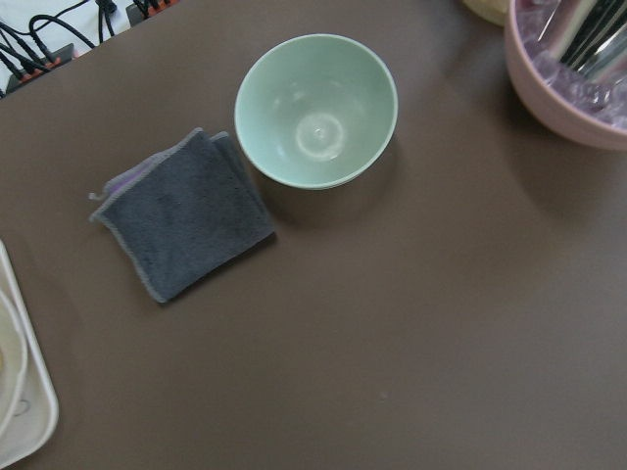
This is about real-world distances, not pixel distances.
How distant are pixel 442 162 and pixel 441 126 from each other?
3.3cm

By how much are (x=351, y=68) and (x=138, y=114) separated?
0.708 ft

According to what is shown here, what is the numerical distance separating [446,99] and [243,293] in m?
0.255

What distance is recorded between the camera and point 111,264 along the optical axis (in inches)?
16.86

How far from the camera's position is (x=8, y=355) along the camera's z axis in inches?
16.08

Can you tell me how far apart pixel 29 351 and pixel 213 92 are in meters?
0.297

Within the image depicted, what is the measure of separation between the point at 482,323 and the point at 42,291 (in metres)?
0.403

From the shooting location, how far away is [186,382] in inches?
15.74

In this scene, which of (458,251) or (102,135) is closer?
(458,251)

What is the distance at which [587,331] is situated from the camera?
36.5 centimetres

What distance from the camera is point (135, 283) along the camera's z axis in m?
0.422

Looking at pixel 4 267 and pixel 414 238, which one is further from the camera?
pixel 4 267

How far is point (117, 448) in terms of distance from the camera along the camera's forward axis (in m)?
0.396

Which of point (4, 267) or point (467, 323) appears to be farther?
point (4, 267)

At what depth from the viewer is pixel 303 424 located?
0.381 meters

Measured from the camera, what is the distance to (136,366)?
0.408m

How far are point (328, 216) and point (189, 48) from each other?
0.226 meters

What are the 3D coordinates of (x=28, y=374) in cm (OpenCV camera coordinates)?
(-25.9, 12.8, 40.9)

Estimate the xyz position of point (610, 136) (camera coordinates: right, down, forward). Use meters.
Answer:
(0.214, -0.070, 0.326)

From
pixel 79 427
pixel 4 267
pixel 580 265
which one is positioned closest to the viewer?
pixel 580 265

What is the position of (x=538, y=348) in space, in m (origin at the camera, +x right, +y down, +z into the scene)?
(0.182, 0.093, 0.368)

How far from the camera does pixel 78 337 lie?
41.9cm

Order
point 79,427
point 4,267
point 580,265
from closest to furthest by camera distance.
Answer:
1. point 580,265
2. point 79,427
3. point 4,267
